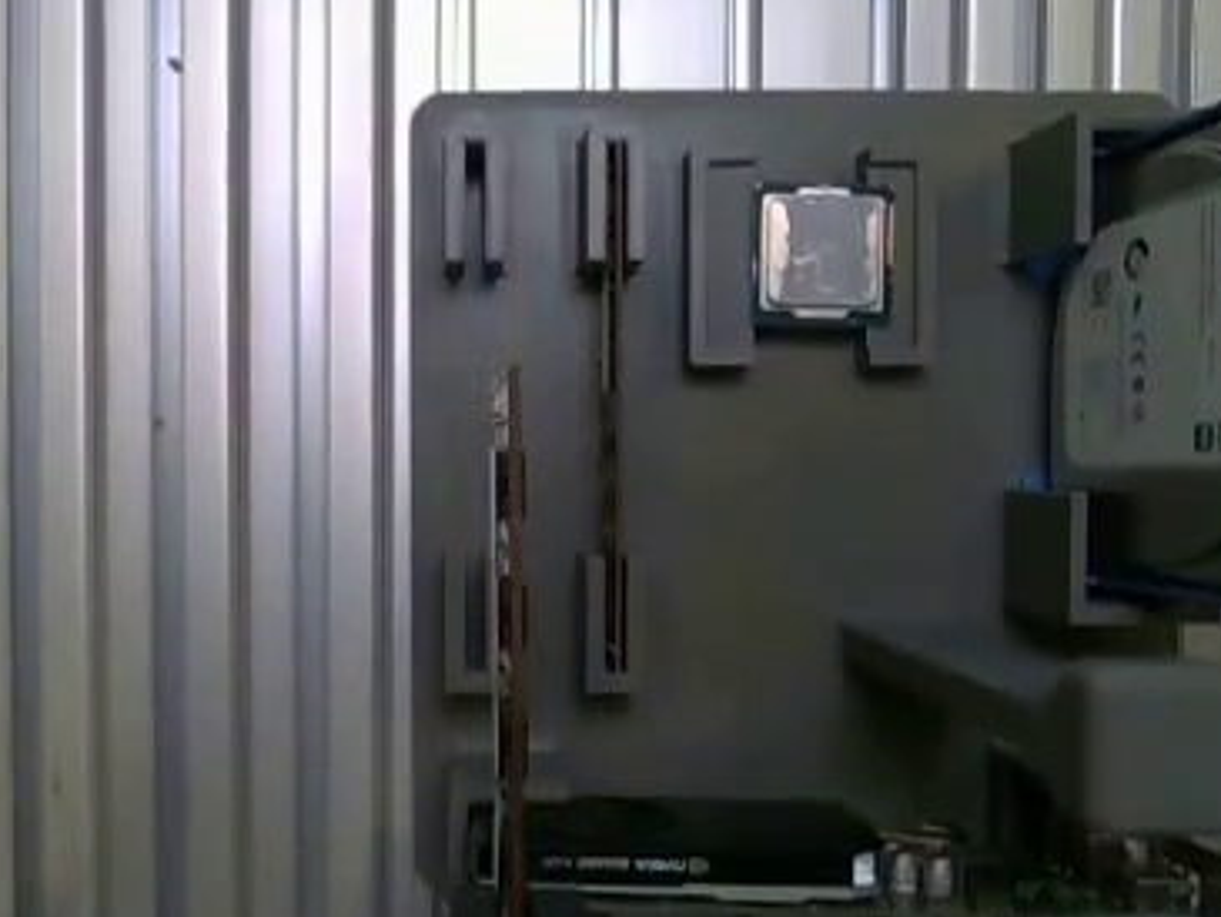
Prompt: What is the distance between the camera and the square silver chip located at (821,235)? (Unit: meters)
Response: Roughly 0.341 m

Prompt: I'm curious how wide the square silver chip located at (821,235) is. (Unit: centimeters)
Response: Roughly 3.5 cm

